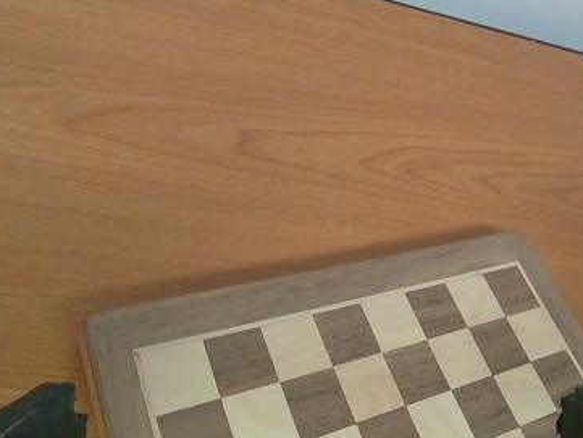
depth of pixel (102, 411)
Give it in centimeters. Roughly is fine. ~28 centimeters
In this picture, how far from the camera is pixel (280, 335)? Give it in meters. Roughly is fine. ~0.33 meters
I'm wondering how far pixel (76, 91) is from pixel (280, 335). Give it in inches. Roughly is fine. ~8 inches
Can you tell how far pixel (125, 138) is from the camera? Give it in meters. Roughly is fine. ~0.39 meters
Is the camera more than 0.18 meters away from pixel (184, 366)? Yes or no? Yes
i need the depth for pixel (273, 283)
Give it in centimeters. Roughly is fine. ~34 centimeters
